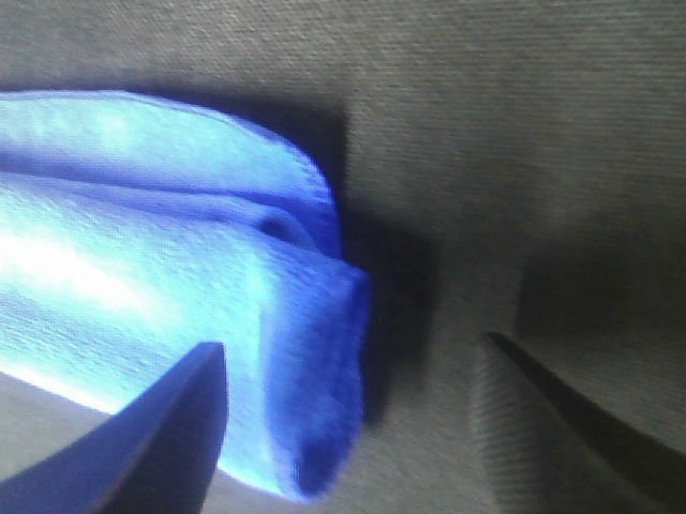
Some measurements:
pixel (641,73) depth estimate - 111 millimeters
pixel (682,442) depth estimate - 122 millimeters
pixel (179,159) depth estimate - 152 millimeters
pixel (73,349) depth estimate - 150 millimeters
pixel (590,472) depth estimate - 71 millimeters
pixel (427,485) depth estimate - 154 millimeters
